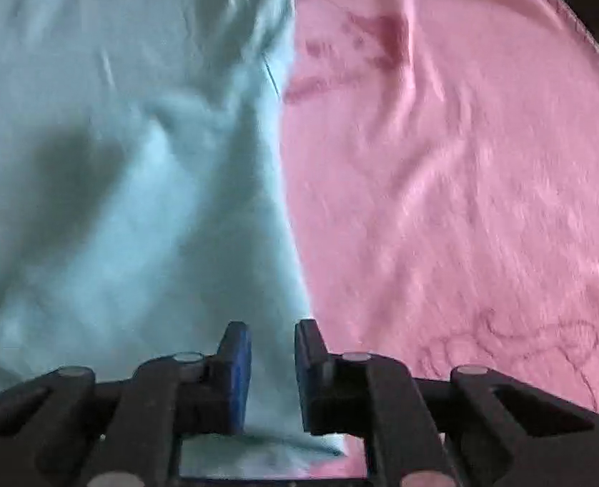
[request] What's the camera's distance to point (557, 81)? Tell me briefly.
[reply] Somewhere near 251 mm.
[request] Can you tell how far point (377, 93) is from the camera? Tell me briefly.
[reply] 246 mm from the camera.
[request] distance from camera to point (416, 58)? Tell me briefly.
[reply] Looks like 260 mm.
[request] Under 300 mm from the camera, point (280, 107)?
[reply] yes
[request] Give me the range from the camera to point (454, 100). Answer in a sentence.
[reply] The depth is 243 mm.
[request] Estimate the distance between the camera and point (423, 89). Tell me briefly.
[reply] 247 mm, roughly.
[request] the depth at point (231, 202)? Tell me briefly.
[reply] About 209 mm.
